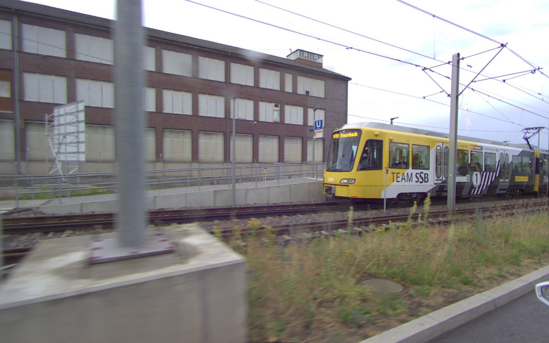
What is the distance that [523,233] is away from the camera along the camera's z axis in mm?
5891

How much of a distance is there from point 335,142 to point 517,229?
9097mm

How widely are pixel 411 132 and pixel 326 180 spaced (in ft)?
16.2

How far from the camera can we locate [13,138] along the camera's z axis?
26.7 metres

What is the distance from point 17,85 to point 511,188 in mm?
42565

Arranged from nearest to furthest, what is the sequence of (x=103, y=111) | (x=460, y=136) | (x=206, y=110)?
(x=460, y=136), (x=103, y=111), (x=206, y=110)

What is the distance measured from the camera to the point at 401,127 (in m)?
13.8

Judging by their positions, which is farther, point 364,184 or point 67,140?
point 67,140

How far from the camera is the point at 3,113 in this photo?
1029 inches

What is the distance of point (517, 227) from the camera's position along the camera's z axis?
21.9ft

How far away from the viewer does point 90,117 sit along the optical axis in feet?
95.6

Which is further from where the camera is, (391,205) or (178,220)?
(391,205)

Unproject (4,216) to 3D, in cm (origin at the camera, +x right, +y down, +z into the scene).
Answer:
(-766, 117, 793)

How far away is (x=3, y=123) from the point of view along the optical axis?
26325 mm

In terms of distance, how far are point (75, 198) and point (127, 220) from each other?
3.41 metres

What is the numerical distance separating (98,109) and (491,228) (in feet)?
111

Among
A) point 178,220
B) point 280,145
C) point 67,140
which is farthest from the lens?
point 280,145

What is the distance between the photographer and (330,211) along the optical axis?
1135 cm

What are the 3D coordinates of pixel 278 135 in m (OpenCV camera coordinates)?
(0.26, -5.27, 40.16)

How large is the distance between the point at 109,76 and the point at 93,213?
8486 millimetres

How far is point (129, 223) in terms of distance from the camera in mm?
8152

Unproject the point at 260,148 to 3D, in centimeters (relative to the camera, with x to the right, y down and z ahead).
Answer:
(-226, -332, 3912)

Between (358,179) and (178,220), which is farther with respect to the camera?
(358,179)
